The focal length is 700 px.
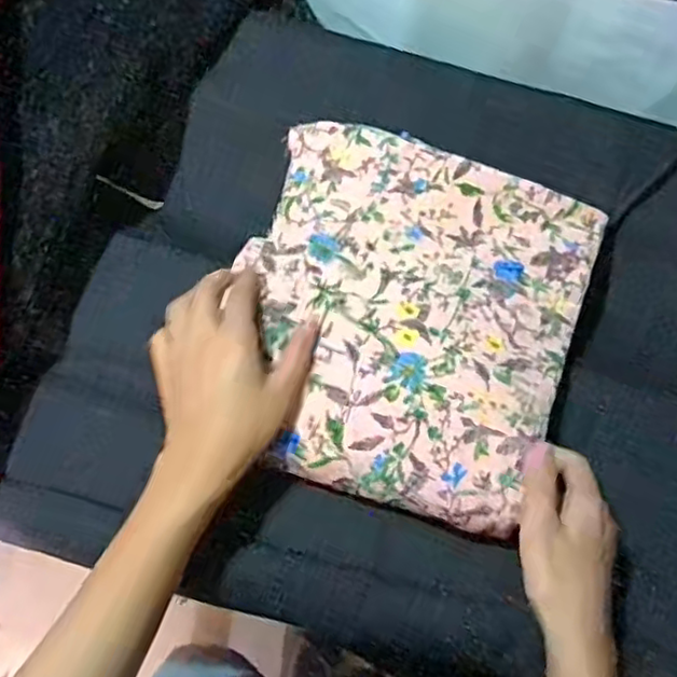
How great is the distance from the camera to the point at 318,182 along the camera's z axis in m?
0.535

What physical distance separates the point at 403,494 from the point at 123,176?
31.8cm

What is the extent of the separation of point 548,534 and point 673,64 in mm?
555

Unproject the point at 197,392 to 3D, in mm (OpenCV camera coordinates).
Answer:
(-89, 34, 440)

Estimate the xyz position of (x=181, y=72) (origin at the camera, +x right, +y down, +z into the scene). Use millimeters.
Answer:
(-130, -220, 578)

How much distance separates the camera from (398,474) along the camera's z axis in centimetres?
44.6

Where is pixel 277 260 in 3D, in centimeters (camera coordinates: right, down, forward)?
(-4.4, -5.7, 50.5)

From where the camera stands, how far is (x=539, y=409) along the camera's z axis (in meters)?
0.460

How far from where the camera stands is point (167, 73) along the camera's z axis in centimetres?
56.7

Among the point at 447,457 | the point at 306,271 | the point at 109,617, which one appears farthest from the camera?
the point at 306,271

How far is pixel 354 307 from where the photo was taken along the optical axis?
48.9cm

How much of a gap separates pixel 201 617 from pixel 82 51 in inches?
37.60

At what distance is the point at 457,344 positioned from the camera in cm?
47.6

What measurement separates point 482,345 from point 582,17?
452 mm

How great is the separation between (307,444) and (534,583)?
0.160 m

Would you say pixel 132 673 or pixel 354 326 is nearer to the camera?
pixel 132 673

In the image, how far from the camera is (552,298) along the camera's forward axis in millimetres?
509

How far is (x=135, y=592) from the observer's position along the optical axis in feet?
1.308

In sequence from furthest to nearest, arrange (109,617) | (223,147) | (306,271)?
(223,147) → (306,271) → (109,617)

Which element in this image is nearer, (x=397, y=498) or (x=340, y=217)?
(x=397, y=498)

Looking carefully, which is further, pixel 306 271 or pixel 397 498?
pixel 306 271

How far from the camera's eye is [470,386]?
462 millimetres

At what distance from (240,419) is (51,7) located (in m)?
0.364
